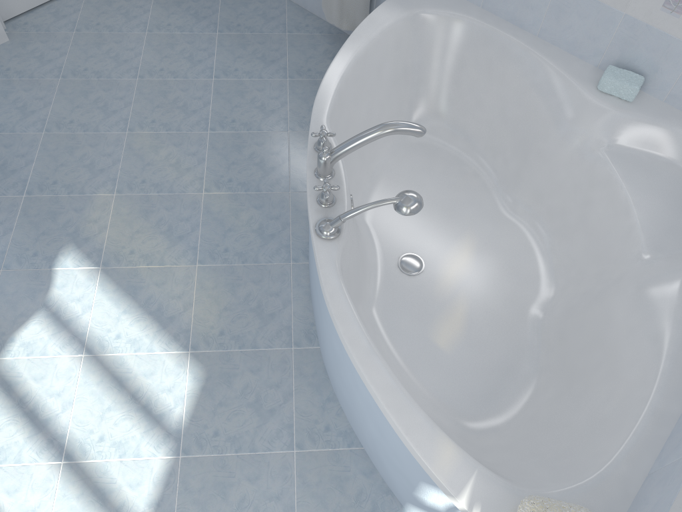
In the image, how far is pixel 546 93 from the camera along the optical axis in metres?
2.14

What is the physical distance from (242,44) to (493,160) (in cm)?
132

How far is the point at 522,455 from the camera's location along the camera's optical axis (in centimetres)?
160

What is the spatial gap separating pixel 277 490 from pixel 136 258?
95cm

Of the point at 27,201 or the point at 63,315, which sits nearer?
the point at 63,315

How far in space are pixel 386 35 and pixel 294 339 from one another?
118 cm

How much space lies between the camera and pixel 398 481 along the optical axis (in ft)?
5.22

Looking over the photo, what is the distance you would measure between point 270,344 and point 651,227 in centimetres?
126

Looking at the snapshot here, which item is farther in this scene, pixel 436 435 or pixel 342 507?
pixel 342 507

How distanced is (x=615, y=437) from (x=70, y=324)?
165 centimetres

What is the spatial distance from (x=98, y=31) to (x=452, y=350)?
2.22 m

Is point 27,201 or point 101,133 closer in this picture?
point 27,201

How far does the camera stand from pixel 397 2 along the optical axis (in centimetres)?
228

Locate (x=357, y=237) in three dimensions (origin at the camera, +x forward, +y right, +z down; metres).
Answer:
(1.97, 0.06, -0.06)

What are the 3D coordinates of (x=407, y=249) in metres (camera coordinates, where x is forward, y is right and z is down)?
(2.15, 0.24, -0.03)

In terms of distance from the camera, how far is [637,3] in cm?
190

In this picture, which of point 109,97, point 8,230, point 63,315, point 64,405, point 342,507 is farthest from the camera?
point 109,97

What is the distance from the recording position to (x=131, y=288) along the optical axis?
6.65ft

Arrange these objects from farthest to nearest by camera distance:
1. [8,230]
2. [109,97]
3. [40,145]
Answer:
[109,97]
[40,145]
[8,230]

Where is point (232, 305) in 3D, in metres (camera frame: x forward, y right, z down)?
(2.01, -0.37, 0.17)

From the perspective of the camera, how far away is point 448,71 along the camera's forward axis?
7.80 feet

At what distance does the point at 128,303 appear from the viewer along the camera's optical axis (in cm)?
200

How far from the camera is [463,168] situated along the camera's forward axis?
2.39 meters
